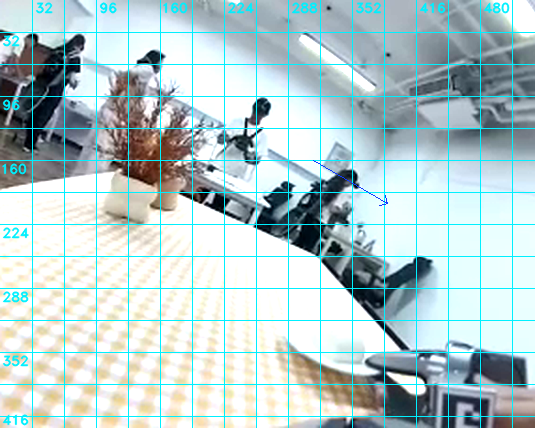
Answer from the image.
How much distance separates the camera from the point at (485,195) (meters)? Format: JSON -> {"estimate_m": 2.56}
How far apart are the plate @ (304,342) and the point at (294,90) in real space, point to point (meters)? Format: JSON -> {"estimate_m": 5.32}
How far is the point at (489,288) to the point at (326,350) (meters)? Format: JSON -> {"estimate_m": 2.59}
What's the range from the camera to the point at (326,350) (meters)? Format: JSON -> {"estimate_m": 0.34}
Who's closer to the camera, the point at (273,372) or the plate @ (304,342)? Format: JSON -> {"estimate": "point at (273,372)"}
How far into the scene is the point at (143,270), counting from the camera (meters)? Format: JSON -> {"estimate_m": 0.40}
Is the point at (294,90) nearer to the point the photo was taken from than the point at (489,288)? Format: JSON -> {"estimate": false}
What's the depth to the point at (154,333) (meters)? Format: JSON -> {"estimate_m": 0.27}
